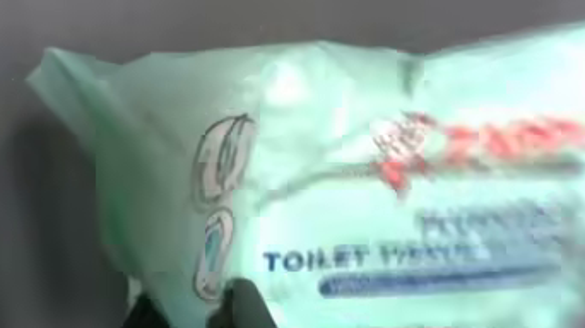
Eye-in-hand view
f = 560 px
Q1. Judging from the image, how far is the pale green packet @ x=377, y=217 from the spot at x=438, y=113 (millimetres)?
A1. 26 millimetres

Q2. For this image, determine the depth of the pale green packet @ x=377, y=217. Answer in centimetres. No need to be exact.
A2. 12 centimetres

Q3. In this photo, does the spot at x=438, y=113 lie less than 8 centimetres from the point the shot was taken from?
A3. No

